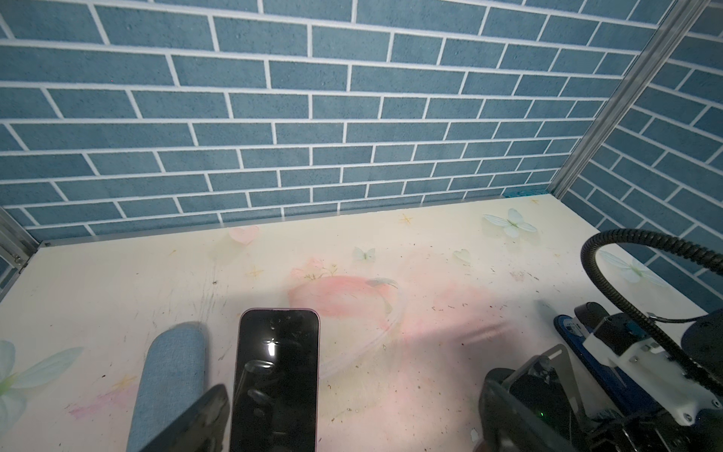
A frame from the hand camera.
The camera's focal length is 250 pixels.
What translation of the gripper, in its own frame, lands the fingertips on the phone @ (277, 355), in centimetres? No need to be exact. 6 centimetres left, 9 centimetres down, 10 centimetres forward.
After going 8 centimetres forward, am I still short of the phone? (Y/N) Y.
